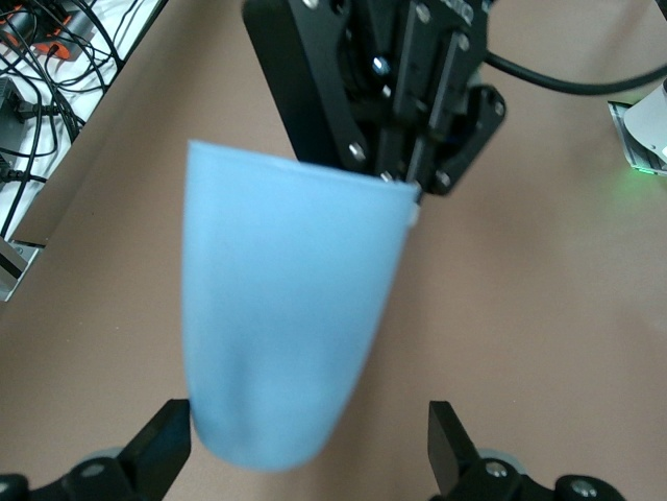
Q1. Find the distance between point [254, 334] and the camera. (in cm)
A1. 13.1

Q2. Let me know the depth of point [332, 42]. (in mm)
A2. 146

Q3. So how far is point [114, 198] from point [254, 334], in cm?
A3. 48.2

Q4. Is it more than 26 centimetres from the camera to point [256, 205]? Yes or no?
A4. No

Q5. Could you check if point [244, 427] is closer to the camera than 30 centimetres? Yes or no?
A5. Yes

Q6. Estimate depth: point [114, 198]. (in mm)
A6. 523

